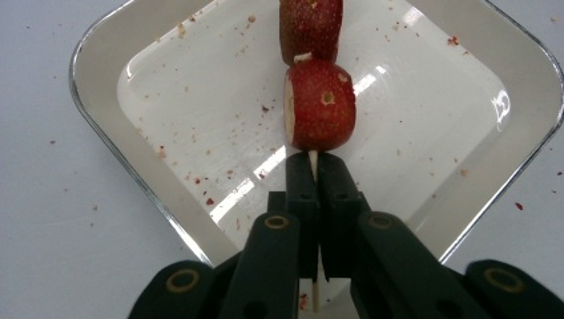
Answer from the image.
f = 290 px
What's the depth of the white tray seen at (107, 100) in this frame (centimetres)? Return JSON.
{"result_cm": 11.5}
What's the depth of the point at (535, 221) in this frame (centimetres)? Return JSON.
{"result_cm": 11.5}
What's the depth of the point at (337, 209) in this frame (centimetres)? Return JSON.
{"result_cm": 7.5}
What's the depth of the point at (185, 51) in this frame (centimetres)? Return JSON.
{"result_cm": 12.8}
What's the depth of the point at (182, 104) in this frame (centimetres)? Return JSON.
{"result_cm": 12.1}
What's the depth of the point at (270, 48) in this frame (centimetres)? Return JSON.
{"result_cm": 12.9}
